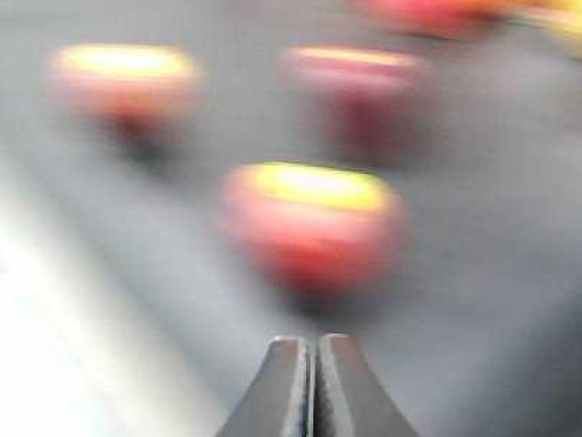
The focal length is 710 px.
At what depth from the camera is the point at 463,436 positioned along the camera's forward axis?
1.056 ft

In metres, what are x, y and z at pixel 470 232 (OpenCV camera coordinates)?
(0.115, 0.009, 0.454)

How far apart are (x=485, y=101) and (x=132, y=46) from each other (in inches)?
13.00

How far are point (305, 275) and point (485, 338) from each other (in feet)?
0.330

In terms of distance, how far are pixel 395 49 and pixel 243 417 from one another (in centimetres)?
65.3

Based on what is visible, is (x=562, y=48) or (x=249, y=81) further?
(x=562, y=48)

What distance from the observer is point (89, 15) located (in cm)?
74.2

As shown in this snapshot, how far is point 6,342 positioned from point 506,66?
48.56 inches

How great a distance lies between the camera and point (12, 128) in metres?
0.548

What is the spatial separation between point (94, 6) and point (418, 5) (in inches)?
13.42

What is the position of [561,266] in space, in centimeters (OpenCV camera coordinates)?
(16.2, 2.9, 42.5)

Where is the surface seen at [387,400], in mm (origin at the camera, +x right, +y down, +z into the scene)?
(13, 24, 94)

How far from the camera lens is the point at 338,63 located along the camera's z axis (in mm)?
521

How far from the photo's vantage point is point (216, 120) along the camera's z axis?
1.838ft

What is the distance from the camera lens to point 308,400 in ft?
0.329

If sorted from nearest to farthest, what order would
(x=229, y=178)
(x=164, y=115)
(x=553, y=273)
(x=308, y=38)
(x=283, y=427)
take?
1. (x=283, y=427)
2. (x=553, y=273)
3. (x=229, y=178)
4. (x=164, y=115)
5. (x=308, y=38)

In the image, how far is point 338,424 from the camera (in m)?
0.090

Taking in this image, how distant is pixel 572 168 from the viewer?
52.1cm

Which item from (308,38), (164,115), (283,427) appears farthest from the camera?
(308,38)

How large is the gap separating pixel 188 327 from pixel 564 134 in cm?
35.2

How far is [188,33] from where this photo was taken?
2.357 ft

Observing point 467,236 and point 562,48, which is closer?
point 467,236

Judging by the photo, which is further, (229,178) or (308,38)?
(308,38)
